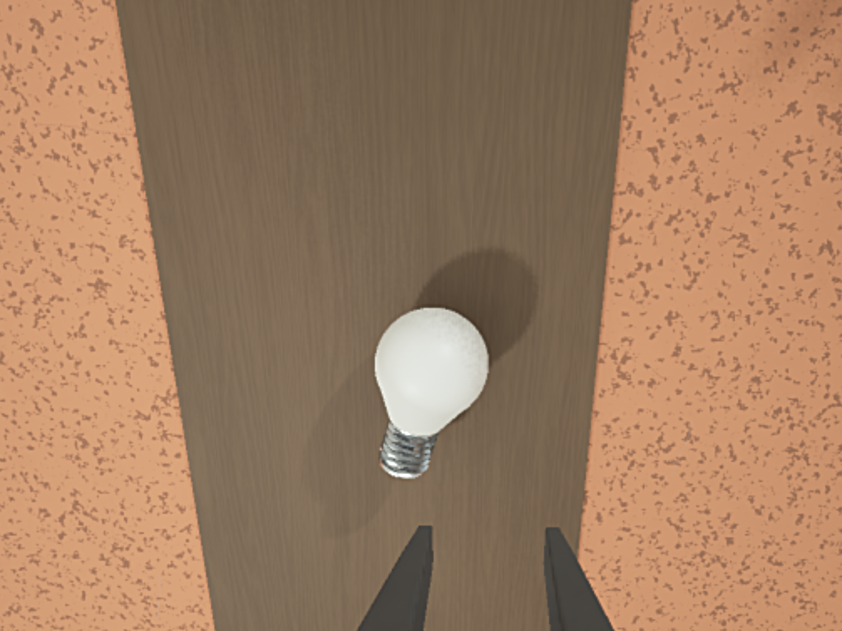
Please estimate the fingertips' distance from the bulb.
~116 millimetres
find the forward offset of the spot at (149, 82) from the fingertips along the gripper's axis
~169 millimetres
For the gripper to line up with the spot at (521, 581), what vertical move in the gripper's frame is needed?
151 millimetres down
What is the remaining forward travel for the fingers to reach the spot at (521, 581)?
~169 millimetres
